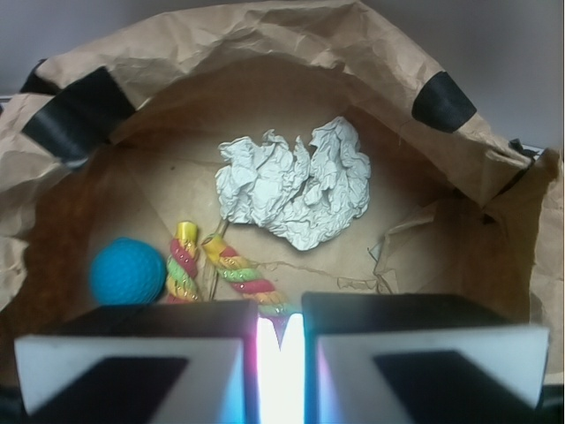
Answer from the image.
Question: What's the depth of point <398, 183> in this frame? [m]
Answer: 0.195

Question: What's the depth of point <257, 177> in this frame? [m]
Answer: 0.162

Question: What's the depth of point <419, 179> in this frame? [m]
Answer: 0.195

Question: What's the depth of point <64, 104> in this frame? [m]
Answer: 0.102

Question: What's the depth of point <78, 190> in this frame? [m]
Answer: 0.188

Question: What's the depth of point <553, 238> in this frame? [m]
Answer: 0.077

